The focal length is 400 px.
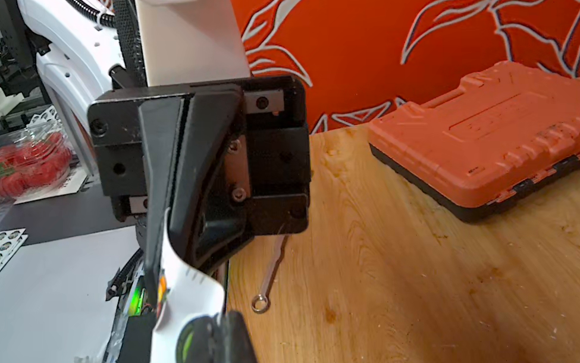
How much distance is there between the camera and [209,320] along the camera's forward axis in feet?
0.308

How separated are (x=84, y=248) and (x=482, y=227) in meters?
0.549

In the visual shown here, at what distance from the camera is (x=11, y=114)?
110.5cm

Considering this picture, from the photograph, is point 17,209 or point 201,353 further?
point 17,209

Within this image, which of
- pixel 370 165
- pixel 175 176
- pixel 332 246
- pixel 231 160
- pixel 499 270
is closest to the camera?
pixel 175 176

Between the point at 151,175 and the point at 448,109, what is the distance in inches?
22.09

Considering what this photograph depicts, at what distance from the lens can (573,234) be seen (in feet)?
1.630

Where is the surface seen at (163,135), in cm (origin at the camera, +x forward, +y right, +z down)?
(14.4, -4.8, -1.6)

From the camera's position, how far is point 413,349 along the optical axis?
0.425 metres

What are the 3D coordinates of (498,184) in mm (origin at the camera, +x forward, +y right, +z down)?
(504, 228, -4)

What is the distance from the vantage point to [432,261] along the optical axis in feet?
1.633

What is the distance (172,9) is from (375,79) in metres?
0.629

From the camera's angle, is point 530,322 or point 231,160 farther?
point 530,322

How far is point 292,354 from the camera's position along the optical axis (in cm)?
43.6

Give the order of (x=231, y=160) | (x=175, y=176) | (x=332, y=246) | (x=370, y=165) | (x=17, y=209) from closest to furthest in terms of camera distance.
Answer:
(x=175, y=176) → (x=231, y=160) → (x=332, y=246) → (x=370, y=165) → (x=17, y=209)

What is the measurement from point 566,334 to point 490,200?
0.443 feet

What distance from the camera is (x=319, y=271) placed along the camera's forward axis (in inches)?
19.99

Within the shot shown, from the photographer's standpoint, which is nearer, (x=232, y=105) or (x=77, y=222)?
(x=232, y=105)

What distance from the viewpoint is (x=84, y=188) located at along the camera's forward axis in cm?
74.2

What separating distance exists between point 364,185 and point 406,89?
25.4 cm

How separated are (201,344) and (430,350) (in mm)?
381

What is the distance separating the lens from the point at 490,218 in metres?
0.530

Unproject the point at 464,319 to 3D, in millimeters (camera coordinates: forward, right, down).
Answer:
(441, 159, 116)
